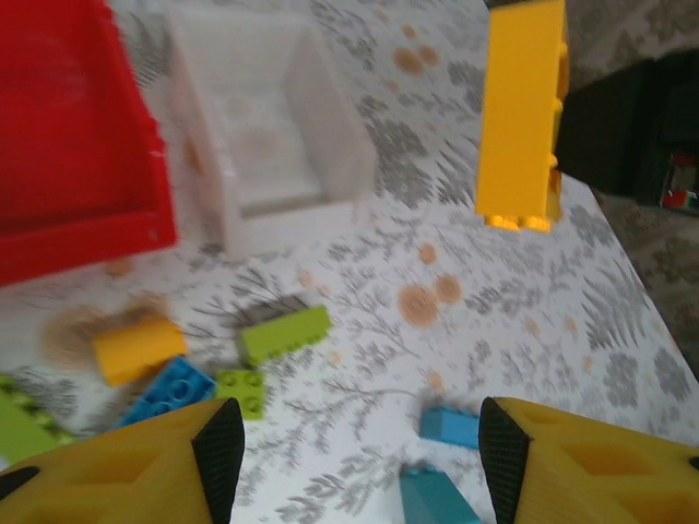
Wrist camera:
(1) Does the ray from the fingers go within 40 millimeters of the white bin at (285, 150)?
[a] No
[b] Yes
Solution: [a] No
